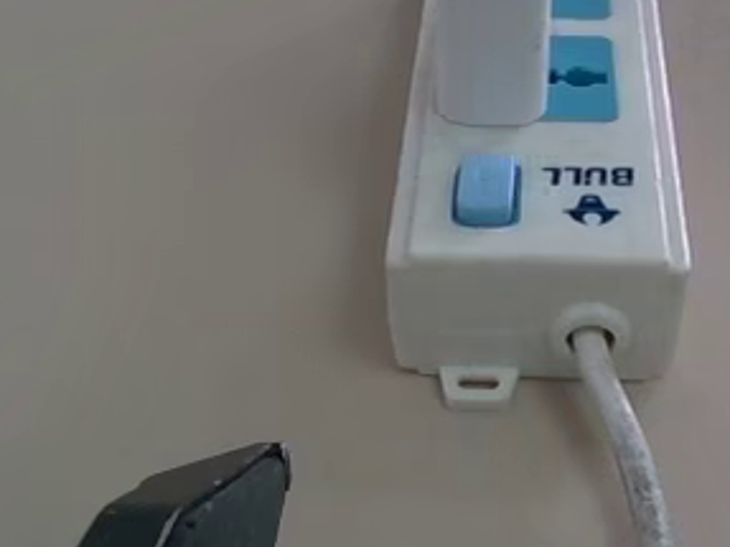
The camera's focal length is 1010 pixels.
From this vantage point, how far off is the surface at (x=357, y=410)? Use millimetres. approximately 208 mm
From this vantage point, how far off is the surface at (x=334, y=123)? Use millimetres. approximately 276 mm
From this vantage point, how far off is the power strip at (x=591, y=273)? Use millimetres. approximately 184 mm
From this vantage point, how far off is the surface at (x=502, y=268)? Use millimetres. approximately 187 mm
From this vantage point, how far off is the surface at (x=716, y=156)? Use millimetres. approximately 258 mm
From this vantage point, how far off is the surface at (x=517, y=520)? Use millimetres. approximately 186 mm
